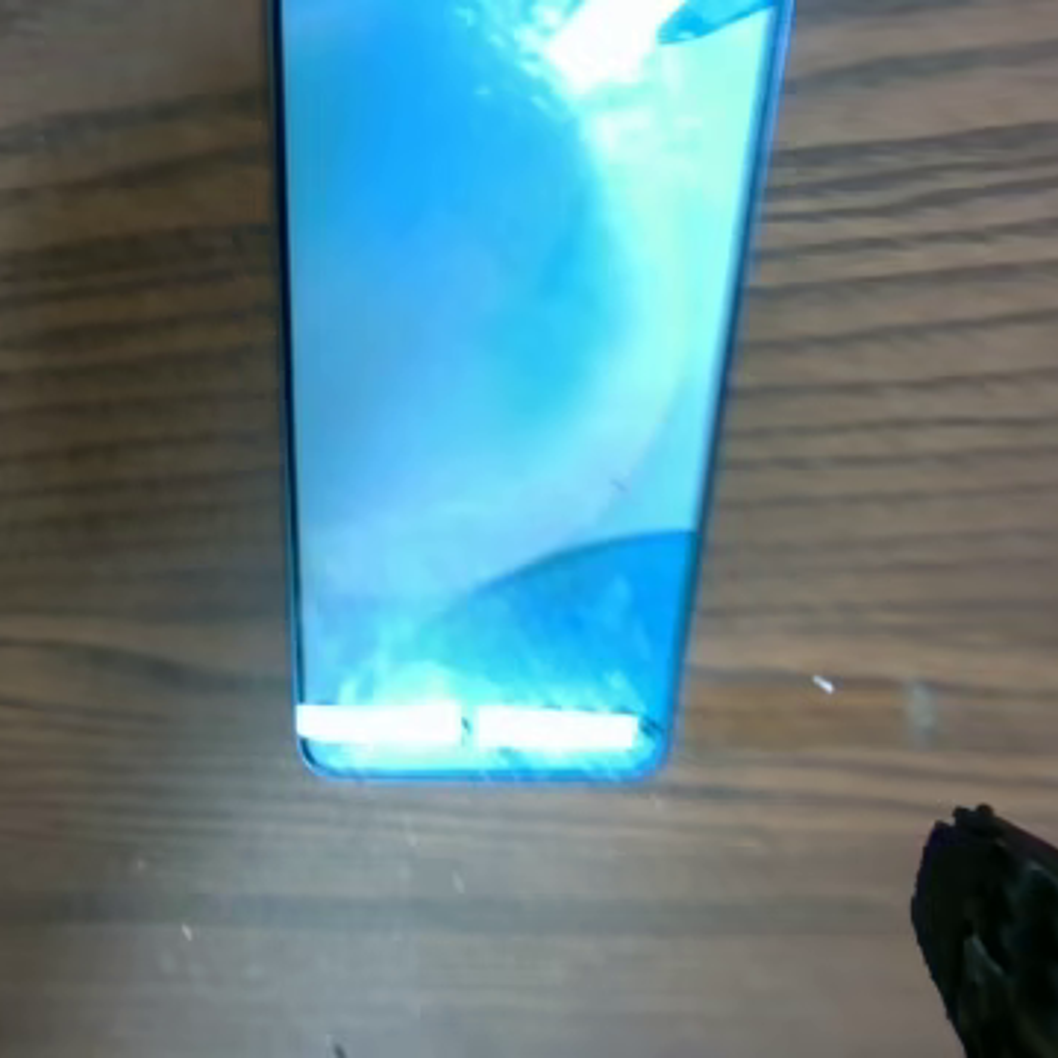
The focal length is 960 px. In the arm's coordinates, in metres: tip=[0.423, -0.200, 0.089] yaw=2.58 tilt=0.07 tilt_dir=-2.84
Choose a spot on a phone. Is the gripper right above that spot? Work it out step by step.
Phone: at (521, 136)
Spot straight below the gripper: (398, 535)
Offset right in the picture ≈ 0.019 m
Offset up in the picture ≈ 0.066 m
Picture right, in the arm's axes = (cos(yaw), sin(yaw)) = (cos(2.58), sin(2.58)) = (-0.846, 0.533)
Picture up, in the arm's axes = (-sin(yaw), cos(yaw)) = (-0.533, -0.846)
Move = offset right × picture right + offset up × picture up = 0.019 × (-0.846, 0.533) + 0.066 × (-0.533, -0.846) = (-0.051, -0.046) m
Target = tip + move = (0.423, -0.200) + (-0.051, -0.046) = (0.372, -0.246) m
Length of the move = √((-0.051)² + (-0.046)²) = 0.069 m
Lined up (within 0.02 m)? 0.069 ≥ 0.02, so no
